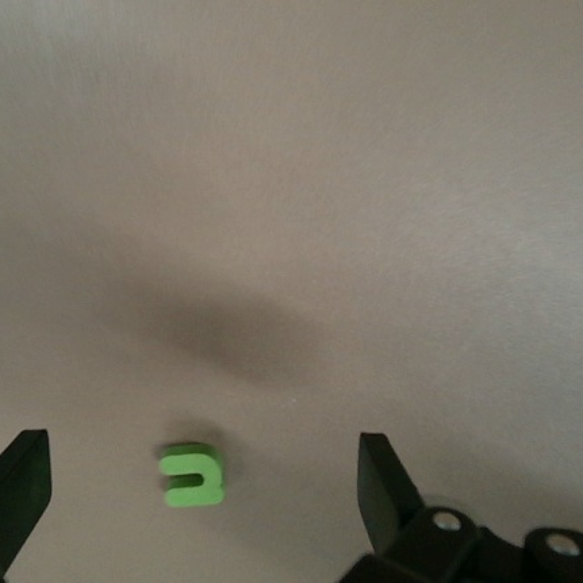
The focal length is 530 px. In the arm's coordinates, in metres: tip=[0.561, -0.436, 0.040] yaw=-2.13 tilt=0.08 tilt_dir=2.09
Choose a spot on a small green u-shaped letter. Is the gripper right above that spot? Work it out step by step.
Small green u-shaped letter: at (190, 475)
Where the gripper would land: (215, 400)
Gap right in the picture ≈ -0.011 m
Gap up in the picture ≈ -0.032 m
Picture right, in the arm's axes = (cos(yaw), sin(yaw)) = (cos(-2.13), sin(-2.13)) = (-0.531, -0.848)
Picture up, in the arm's axes = (-sin(yaw), cos(yaw)) = (0.848, -0.531)
Move = gap right * picture right + gap up * picture up = -0.011 * (-0.531, -0.848) + (-0.032) * (0.848, -0.531) = (-0.021, 0.026) m
Goal = tip + move = (0.561, -0.436) + (-0.021, 0.026) = (0.540, -0.410) m
Distance to move = sqrt((-0.021)^2 + 0.026^2) = 0.033 m
Lined up (within 0.02 m)? 0.033 >= 0.02, so no
